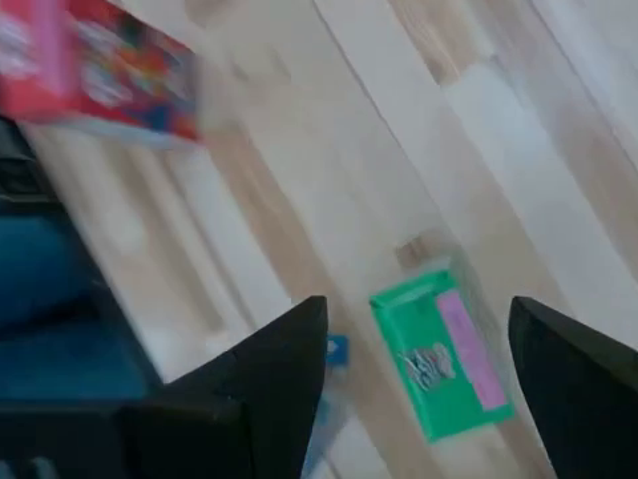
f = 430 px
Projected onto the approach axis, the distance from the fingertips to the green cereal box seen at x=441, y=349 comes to 6.1 cm.
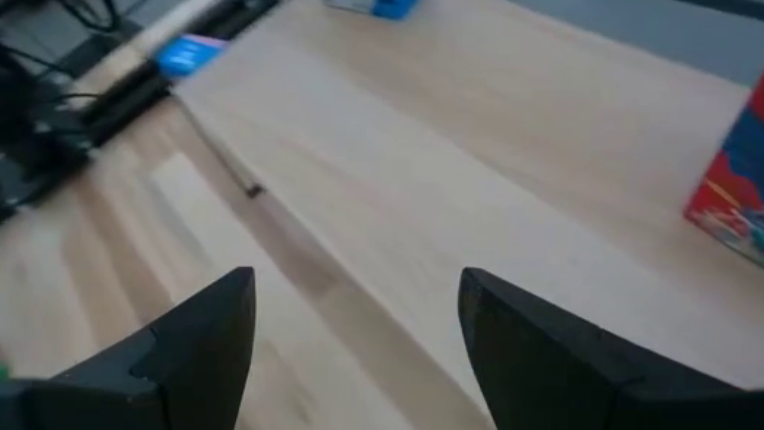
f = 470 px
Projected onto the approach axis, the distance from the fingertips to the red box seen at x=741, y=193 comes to 5.7 cm.
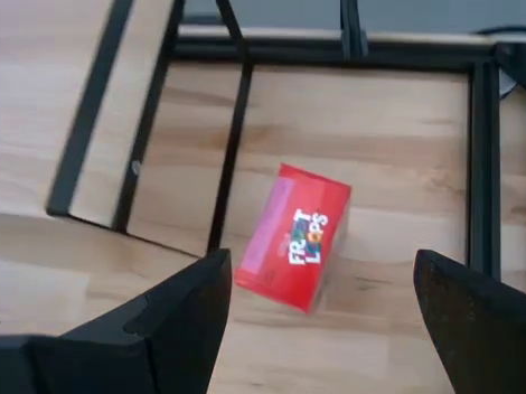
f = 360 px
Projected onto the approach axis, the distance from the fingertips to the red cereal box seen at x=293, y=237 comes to 7.2 cm.
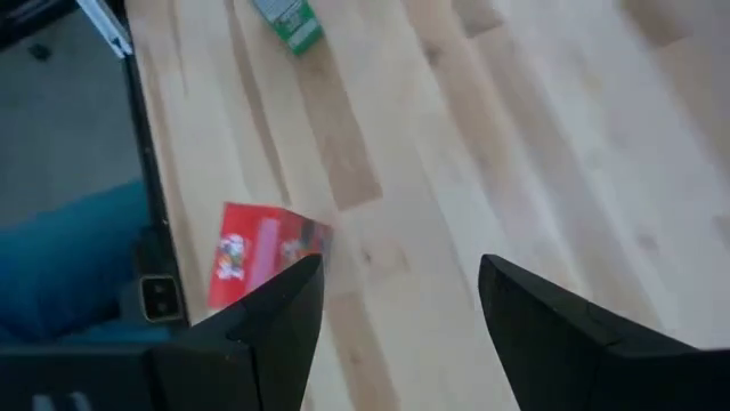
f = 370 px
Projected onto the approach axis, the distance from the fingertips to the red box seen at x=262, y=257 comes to 12.0 cm.
